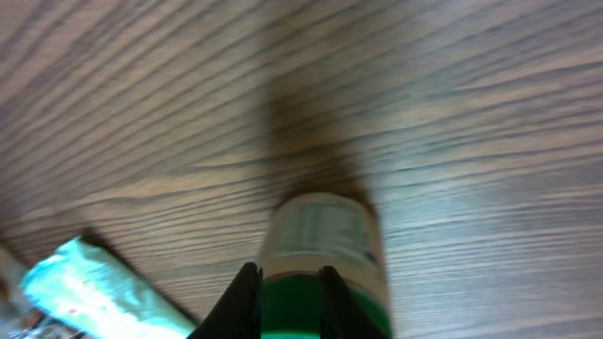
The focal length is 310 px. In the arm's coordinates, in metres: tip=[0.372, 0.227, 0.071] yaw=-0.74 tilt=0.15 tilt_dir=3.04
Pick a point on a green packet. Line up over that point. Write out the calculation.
Green packet: at (80, 285)
Spot straight below the gripper: (316, 163)
Gap right in the picture ≈ -0.151 m
Gap up in the picture ≈ -0.089 m
Picture right, in the arm's axes = (cos(yaw), sin(yaw)) = (cos(-0.74), sin(-0.74)) = (0.738, -0.674)
Picture up, in the arm's axes = (-sin(yaw), cos(yaw)) = (0.674, 0.738)
Move = gap right × picture right + gap up × picture up = -0.151 × (0.738, -0.674) + (-0.089) × (0.674, 0.738) = (-0.171, 0.036) m
New position = tip + move = (0.372, 0.227) + (-0.171, 0.036) = (0.201, 0.263) m
Distance to move = √((-0.171)² + 0.036²) = 0.175 m
Already lined up (within 0.02 m)? 0.175 ≥ 0.02, so no
